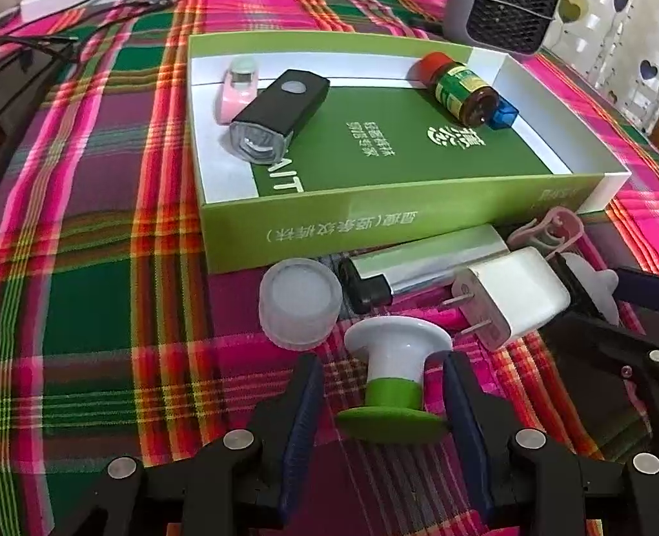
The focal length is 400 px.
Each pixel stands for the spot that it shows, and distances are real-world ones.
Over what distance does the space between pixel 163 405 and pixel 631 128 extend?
1.607 ft

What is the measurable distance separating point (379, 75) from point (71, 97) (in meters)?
0.21

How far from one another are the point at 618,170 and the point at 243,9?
0.34 meters

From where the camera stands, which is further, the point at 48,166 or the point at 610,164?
the point at 610,164

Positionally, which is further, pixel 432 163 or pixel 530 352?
pixel 432 163

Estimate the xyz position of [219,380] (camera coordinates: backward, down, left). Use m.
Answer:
(-0.122, 0.036, 0.036)

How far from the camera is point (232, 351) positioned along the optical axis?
129mm

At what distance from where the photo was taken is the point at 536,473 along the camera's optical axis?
0.06 meters

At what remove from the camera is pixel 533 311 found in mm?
134

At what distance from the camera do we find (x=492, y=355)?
0.14m

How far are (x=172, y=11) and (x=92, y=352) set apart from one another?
1.061ft

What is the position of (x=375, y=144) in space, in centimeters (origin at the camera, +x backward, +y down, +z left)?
(-20.4, -6.6, -2.3)

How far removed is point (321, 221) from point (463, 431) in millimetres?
82

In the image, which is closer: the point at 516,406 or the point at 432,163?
the point at 516,406

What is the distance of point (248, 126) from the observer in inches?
6.46

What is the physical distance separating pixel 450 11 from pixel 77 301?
1.218ft

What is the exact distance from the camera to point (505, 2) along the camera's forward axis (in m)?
0.28

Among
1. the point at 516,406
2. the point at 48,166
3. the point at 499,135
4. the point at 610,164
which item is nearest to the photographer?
the point at 516,406

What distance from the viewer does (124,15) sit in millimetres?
288

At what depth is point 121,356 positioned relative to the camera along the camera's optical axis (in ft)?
0.40

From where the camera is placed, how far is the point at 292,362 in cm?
13.0

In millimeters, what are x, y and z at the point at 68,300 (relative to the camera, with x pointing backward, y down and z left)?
(-127, 13, 100)

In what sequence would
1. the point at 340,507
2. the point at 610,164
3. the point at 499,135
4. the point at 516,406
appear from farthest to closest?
1. the point at 499,135
2. the point at 610,164
3. the point at 516,406
4. the point at 340,507
